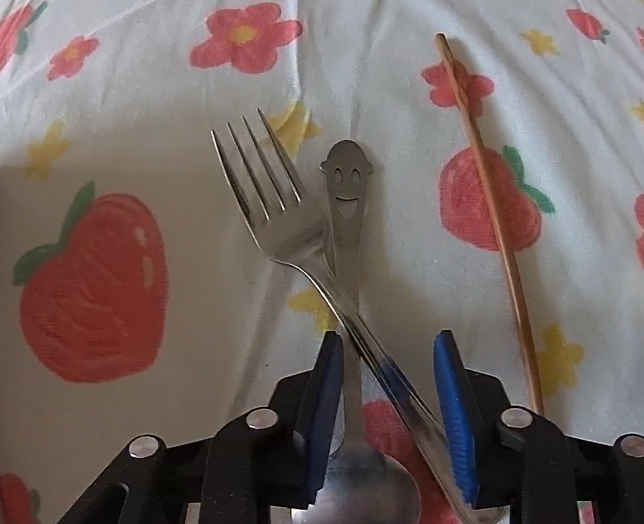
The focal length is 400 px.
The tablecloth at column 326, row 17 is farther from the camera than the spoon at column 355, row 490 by 0.071 m.
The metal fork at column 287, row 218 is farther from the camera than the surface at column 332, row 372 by 0.047 m.
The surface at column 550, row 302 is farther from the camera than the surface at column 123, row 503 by 0.079 m.
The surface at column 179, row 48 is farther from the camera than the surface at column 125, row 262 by 0.030 m.
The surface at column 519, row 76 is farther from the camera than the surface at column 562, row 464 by 0.115 m.
